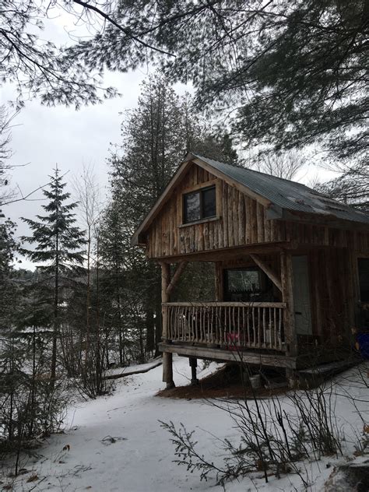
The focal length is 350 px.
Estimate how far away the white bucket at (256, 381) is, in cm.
808.6
